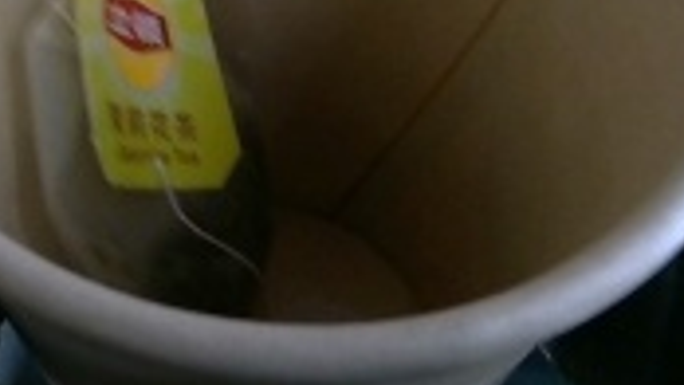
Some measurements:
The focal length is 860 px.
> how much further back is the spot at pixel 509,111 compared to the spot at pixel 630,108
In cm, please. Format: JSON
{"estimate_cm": 2.2}
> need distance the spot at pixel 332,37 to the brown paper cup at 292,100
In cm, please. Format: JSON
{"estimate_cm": 1.9}
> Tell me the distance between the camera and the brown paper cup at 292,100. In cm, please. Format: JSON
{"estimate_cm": 14.7}
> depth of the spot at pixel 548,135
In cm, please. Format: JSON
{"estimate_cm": 9.8}
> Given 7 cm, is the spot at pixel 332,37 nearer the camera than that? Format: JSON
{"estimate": false}
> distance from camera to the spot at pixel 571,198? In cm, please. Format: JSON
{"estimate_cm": 9.3}
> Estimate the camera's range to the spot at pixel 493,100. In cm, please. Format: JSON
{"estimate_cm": 10.9}
